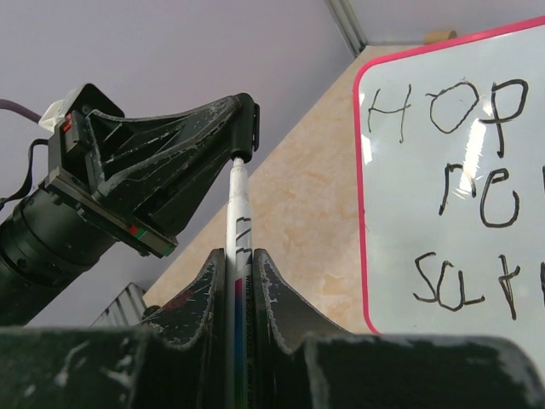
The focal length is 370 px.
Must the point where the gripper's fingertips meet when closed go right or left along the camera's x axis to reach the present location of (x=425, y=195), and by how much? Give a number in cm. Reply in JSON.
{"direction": "right", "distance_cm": 14.7}

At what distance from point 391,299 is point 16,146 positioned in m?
0.595

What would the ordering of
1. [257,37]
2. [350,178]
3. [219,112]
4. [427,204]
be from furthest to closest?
1. [257,37]
2. [350,178]
3. [427,204]
4. [219,112]

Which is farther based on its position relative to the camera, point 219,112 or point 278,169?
point 278,169

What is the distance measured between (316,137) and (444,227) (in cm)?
41.2

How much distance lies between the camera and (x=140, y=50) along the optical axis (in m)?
0.623

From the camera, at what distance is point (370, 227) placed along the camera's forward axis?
376 mm

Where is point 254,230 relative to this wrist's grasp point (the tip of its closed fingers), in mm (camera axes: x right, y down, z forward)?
(-21, 24, 493)

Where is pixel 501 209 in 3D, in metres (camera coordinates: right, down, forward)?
(0.177, 0.004, 0.293)

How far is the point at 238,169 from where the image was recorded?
167 mm

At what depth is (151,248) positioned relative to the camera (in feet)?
0.696

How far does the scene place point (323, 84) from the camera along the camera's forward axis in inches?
33.51

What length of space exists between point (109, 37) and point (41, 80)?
129 millimetres

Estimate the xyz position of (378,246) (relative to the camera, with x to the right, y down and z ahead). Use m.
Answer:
(0.105, 0.042, 0.373)

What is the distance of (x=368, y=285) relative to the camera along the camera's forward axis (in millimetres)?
390

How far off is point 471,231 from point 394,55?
164 mm

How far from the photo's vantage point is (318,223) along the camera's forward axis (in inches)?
22.31

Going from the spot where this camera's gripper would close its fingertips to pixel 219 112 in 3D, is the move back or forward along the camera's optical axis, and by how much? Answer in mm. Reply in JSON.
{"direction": "forward", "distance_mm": 43}

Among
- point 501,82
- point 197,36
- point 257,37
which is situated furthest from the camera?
point 257,37

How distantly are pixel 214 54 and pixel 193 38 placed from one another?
4.8 cm

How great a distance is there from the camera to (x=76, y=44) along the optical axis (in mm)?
569

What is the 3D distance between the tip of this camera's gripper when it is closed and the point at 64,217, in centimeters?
12.1

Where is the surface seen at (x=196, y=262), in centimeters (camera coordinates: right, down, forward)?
(-14.1, 10.8, 67.4)

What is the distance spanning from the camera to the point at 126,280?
0.747 metres

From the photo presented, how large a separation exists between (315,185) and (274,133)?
0.799ft

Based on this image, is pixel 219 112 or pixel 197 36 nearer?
pixel 219 112

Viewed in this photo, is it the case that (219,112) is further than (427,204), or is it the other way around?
(427,204)
